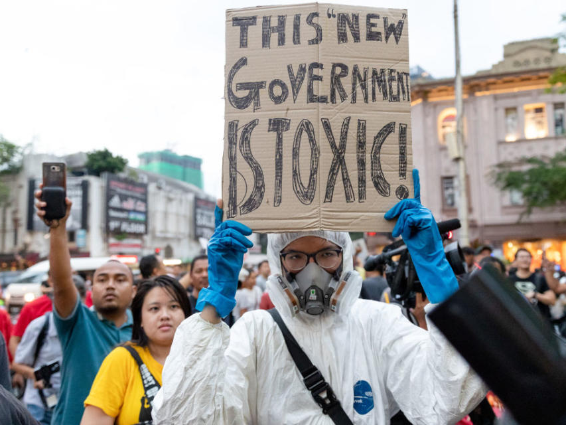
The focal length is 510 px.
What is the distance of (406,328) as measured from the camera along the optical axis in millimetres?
2298

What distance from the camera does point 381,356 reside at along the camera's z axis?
232cm

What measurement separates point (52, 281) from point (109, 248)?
35.9 metres

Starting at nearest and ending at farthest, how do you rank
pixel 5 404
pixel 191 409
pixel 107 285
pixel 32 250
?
1. pixel 5 404
2. pixel 191 409
3. pixel 107 285
4. pixel 32 250

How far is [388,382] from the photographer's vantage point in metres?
2.27

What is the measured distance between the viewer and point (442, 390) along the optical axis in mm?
1903

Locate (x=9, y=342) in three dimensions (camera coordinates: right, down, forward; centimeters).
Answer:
(-340, 162, 637)

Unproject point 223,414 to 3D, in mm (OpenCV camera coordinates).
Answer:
(-234, 802, 2019)

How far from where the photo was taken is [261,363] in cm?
226

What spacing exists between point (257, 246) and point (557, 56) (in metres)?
34.2

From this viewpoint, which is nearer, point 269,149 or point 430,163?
point 269,149

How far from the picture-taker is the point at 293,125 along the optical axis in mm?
2162

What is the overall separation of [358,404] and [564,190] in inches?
1014

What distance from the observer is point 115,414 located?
8.47ft

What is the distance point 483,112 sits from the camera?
90.0 ft

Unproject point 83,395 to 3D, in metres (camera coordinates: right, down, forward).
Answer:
(-1.25, 1.15, 3.22)

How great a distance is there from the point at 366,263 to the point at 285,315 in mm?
1820

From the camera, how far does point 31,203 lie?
3616 centimetres

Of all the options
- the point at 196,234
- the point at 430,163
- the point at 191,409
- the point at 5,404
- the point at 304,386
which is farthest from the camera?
the point at 196,234

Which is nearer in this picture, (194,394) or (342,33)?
(194,394)

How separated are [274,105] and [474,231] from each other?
90.0 feet

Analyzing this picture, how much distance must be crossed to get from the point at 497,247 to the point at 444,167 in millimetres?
5186

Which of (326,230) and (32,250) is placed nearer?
(326,230)
